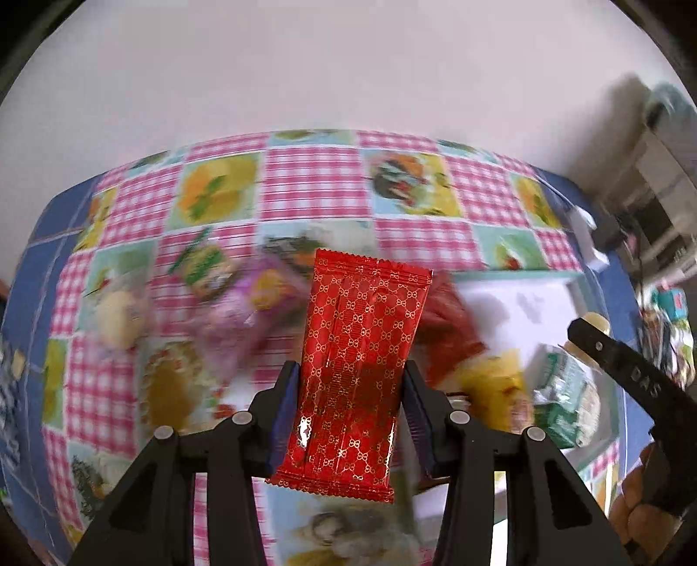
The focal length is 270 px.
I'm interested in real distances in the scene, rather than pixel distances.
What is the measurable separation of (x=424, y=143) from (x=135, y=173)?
1.479 ft

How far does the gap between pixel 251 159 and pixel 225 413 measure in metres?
0.299

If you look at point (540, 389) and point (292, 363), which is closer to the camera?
point (292, 363)

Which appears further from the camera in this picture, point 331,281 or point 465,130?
point 465,130

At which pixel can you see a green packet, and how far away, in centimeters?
(201,261), 22.1 centimeters

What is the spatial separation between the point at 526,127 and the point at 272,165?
0.436 m

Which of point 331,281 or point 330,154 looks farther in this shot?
point 330,154

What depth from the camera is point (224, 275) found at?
0.713 feet

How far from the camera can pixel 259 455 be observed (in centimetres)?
6.5

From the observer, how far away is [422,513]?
0.539 ft

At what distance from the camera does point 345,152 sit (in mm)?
317

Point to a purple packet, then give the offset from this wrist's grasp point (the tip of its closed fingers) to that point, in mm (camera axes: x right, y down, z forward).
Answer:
(257, 301), offset (-67, -33, 64)

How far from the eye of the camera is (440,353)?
190 mm

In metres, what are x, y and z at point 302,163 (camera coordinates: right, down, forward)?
(-0.056, -0.171, 0.303)

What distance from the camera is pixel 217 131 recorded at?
0.305 metres

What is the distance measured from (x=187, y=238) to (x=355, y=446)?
268mm

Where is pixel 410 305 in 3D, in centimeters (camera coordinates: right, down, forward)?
(2.9, 0.3, 12.3)

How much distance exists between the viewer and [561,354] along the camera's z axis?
8.30 inches

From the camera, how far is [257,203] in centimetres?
27.6

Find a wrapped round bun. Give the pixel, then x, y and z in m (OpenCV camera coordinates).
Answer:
(120, 314), at (-0.201, 0.013, 0.174)
